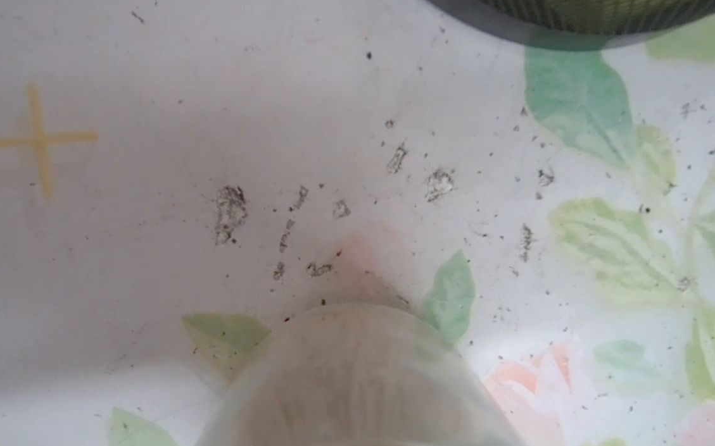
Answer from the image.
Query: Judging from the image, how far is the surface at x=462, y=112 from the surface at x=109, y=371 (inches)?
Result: 5.6
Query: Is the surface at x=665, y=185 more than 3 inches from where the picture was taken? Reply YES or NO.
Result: YES.
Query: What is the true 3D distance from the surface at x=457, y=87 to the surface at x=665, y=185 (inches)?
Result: 3.2
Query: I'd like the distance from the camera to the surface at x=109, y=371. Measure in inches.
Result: 5.5
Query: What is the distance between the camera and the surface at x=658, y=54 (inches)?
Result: 5.8
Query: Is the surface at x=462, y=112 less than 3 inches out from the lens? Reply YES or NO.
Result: NO.
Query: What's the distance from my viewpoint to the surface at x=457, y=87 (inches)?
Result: 5.7
